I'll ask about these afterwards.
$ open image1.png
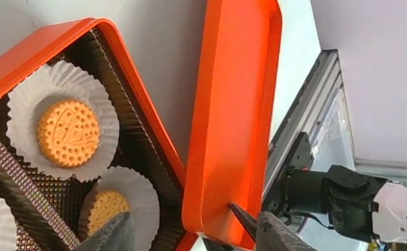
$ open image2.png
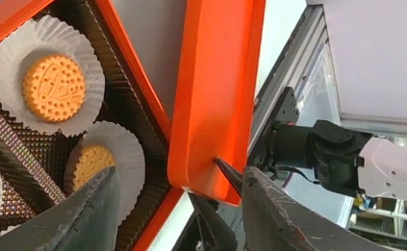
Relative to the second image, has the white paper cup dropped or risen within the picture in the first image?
dropped
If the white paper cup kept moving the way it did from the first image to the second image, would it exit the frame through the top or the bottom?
the top
